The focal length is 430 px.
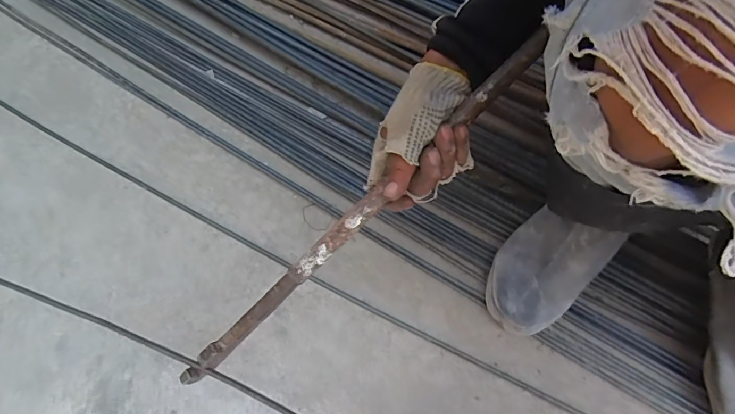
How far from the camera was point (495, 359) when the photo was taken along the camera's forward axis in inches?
20.15

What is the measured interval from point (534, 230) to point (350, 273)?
24.2cm

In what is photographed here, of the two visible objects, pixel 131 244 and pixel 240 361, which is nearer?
pixel 240 361

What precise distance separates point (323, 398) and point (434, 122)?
332mm

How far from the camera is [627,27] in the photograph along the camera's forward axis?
16.2 centimetres

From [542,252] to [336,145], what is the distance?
334 millimetres

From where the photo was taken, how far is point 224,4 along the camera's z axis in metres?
0.763

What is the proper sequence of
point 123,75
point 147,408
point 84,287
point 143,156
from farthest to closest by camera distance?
point 123,75 > point 143,156 > point 84,287 > point 147,408

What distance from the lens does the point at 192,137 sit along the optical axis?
2.214 feet

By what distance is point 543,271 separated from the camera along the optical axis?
19.84 inches

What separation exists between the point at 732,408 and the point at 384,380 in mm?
368

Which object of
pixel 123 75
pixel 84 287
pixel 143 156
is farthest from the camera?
pixel 123 75

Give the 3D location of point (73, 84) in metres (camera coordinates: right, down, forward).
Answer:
(-0.492, -0.205, 0.712)

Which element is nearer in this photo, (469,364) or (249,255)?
(469,364)

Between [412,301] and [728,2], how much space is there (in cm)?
45.5

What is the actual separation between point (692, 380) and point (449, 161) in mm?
396

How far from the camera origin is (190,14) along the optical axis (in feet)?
2.529

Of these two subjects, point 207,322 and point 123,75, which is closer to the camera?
point 207,322

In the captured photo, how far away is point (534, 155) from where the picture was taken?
666mm

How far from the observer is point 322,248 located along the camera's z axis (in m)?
0.419

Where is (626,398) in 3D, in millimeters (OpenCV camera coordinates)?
(297, 220, 488)

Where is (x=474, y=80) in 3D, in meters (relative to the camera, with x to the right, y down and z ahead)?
(0.105, -0.125, 0.419)

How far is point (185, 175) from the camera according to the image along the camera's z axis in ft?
2.114
